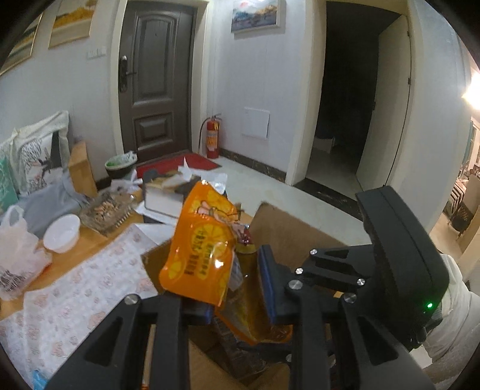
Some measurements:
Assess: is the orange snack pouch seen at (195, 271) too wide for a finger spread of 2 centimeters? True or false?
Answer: True.
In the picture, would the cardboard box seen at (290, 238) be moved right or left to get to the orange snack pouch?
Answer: Left.
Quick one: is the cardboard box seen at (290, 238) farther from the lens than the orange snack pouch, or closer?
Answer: Farther.
